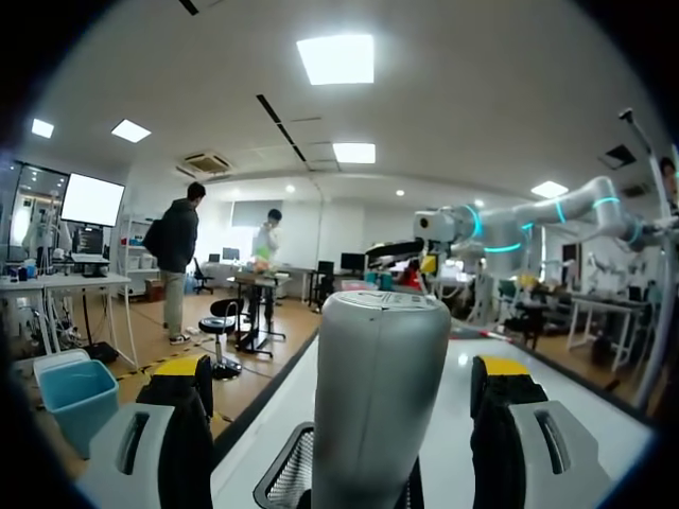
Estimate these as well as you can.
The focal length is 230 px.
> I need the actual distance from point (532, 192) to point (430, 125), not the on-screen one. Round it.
approximately 2.9 m
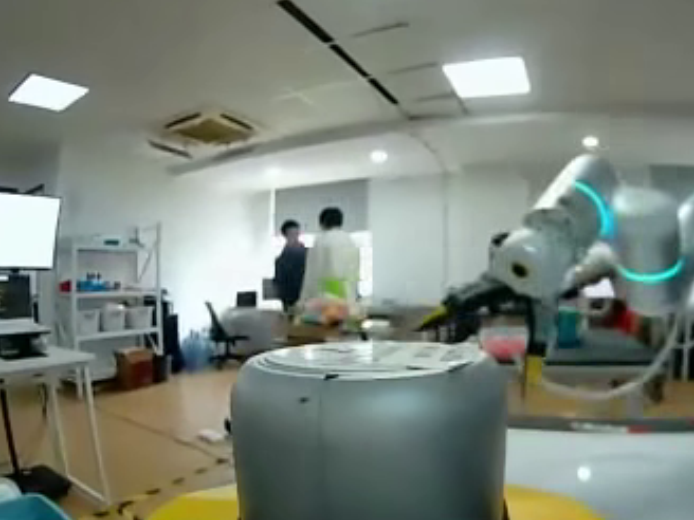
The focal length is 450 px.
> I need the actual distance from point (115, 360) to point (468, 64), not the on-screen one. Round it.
approximately 4.2 m
